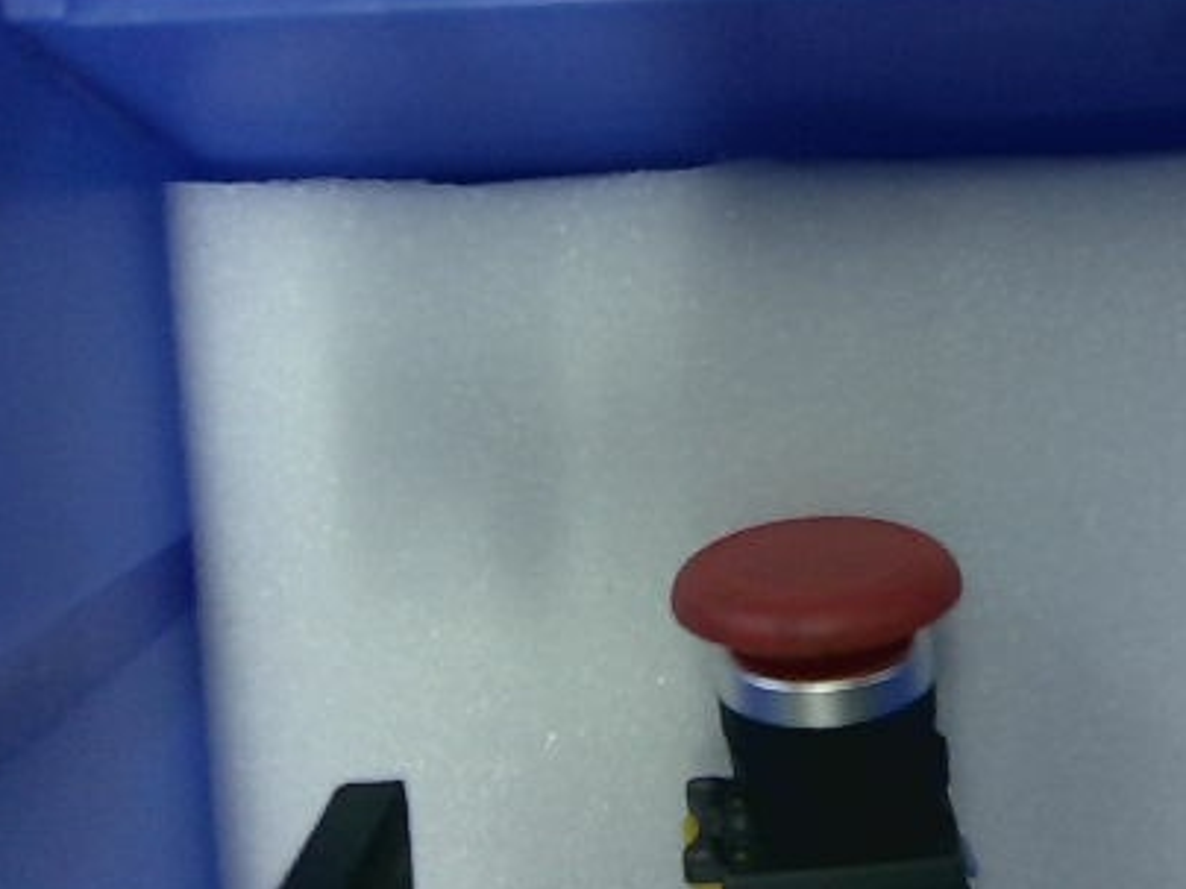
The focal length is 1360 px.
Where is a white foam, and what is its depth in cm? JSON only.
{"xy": [479, 403], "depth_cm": 20.0}
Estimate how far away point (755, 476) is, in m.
0.20
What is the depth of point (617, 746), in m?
0.21
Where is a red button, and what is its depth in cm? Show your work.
Location: (814, 600)
Endpoints: (673, 598), (958, 598)
Size in the image = 958 - 673 = 285 px
Actual size ≈ 3.7 cm
Distance from the camera = focal length × actual size / size in the image = 1360 × 3.7 / 285 = 17.7 cm
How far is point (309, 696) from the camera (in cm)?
20.5
